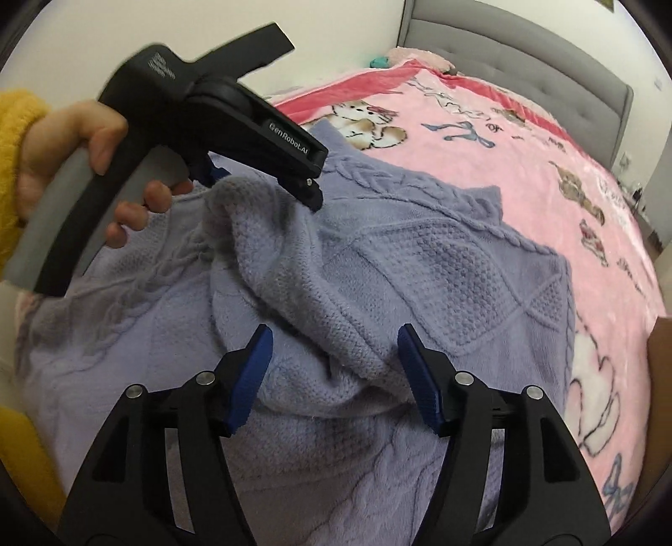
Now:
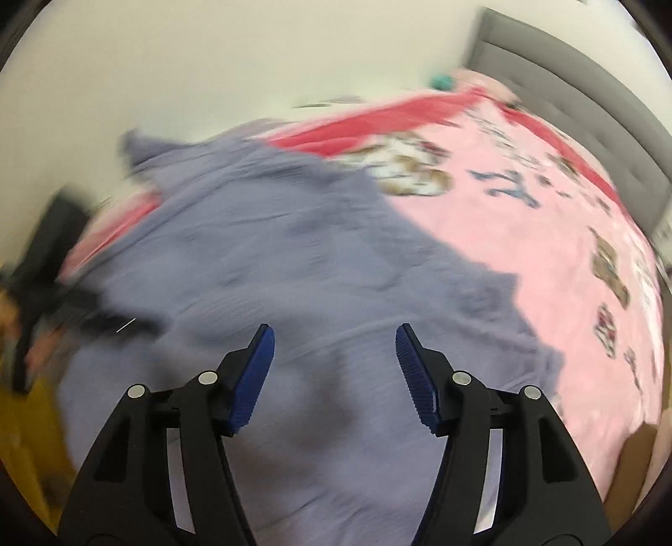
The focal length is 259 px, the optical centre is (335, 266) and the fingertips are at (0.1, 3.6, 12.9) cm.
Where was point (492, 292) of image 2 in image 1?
[480, 204]
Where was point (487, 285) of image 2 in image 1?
[474, 197]
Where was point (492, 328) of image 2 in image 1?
[493, 226]
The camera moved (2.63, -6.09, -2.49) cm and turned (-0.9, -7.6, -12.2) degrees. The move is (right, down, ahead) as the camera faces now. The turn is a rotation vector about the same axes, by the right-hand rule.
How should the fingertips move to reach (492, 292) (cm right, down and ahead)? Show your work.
Match in image 1: (480, 204)
Lens distortion: too large to triangulate
Depth by eye ~ 24.2 cm
Right of the camera ~ 16.9 cm
Down from the camera ~ 2.8 cm
Offset = (right, down, depth) - fingertips = (16.9, 2.8, 24.2) - (0.1, 3.6, 12.9) = (16.8, -0.8, 11.3) cm
Between the fingers? no
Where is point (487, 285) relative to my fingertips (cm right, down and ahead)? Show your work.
Match in image 1: (474, 197)
Lens distortion: too large to triangulate
Depth by eye ~ 24.8 cm
Right of the camera ~ 16.6 cm
Down from the camera ~ 2.1 cm
Offset = (right, down, depth) - fingertips = (16.6, 2.1, 24.8) - (0.1, 3.6, 12.9) = (16.5, -1.5, 11.9) cm
Between the fingers? no
